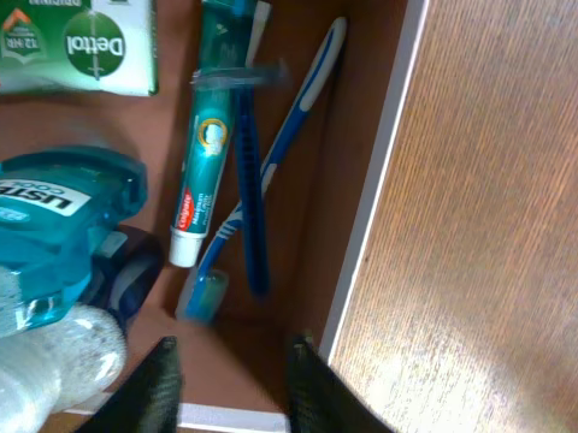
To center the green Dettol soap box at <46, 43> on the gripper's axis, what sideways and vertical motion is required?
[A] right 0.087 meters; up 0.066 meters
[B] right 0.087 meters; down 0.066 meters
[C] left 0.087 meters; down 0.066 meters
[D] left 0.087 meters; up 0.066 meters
D

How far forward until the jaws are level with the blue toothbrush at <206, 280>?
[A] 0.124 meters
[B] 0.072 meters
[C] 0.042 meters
A

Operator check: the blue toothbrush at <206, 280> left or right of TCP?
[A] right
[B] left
B

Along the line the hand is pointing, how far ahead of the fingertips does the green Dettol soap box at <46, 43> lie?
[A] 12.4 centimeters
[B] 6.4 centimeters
A

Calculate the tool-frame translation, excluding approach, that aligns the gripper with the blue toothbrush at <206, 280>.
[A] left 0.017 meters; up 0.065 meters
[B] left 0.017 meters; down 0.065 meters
B

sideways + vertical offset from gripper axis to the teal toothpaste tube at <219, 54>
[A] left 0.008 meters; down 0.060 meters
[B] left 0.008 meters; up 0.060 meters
B

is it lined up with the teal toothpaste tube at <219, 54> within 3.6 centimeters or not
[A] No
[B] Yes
A

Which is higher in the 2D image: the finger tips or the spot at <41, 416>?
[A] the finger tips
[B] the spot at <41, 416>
A

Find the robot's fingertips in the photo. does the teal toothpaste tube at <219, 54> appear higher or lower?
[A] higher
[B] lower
A

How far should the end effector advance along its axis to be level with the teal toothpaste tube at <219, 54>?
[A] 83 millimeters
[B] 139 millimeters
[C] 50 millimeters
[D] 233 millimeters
B

